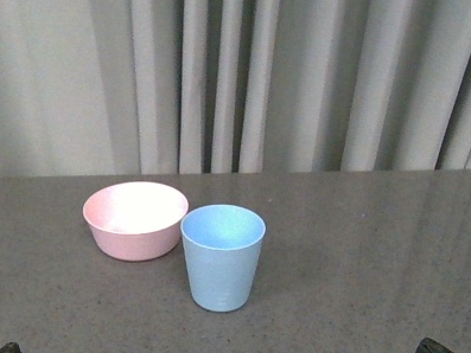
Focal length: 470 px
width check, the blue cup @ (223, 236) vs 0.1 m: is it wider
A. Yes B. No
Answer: B.
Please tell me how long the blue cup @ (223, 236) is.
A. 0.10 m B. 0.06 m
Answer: A.
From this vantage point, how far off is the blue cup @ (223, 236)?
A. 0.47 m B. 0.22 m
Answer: A.
